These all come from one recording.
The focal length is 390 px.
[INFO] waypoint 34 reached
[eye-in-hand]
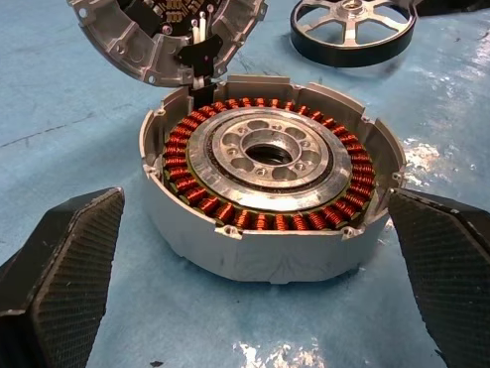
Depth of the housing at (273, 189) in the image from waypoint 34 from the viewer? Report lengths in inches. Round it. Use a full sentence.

The photo places the housing at (273, 189) in the image from waypoint 34 at a depth of 5 inches.

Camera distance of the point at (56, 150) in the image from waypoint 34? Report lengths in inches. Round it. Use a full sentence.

The camera is separated from the point at (56, 150) in the image from waypoint 34 by 6 inches.

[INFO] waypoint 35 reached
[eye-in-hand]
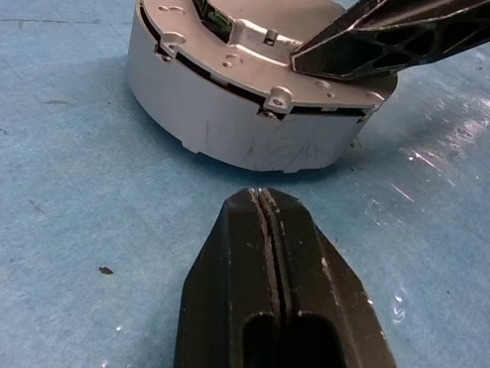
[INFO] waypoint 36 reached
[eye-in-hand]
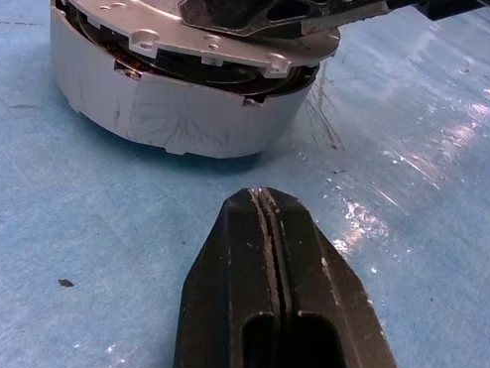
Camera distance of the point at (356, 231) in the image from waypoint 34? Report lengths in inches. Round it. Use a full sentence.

The point at (356, 231) in the image from waypoint 34 sits 4 inches from the camera.

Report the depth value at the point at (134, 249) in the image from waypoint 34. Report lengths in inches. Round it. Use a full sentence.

In camera coordinates, the point at (134, 249) in the image from waypoint 34 has a depth of 5 inches.

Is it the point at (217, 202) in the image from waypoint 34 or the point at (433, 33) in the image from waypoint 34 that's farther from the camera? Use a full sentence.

Comparing the point at (217, 202) in the image from waypoint 34 with the point at (433, 33) in the image from waypoint 34, the object at greater depth is the point at (433, 33) in the image from waypoint 34.

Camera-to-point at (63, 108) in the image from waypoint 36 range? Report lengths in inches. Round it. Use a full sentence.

The point at (63, 108) in the image from waypoint 36 sits 5 inches from the camera.

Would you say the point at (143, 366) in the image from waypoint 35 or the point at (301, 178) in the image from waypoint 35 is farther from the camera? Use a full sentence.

Of the point at (143, 366) in the image from waypoint 35 and the point at (301, 178) in the image from waypoint 35, the more remote from the camera is the point at (301, 178) in the image from waypoint 35.

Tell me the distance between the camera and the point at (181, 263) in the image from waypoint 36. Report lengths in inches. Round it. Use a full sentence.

Looking through the camera, the point at (181, 263) in the image from waypoint 36 is about 4 inches away.

